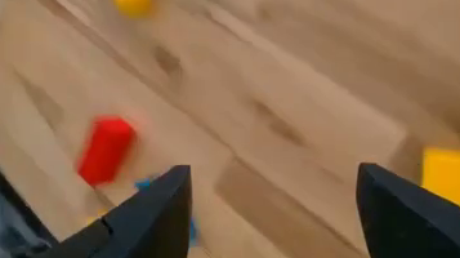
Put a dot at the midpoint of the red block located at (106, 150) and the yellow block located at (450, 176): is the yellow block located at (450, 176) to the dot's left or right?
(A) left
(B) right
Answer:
B
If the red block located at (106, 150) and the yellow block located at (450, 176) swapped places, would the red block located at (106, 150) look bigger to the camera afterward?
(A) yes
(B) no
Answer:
A
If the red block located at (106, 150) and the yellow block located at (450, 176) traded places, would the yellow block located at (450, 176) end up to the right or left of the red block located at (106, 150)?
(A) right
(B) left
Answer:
B
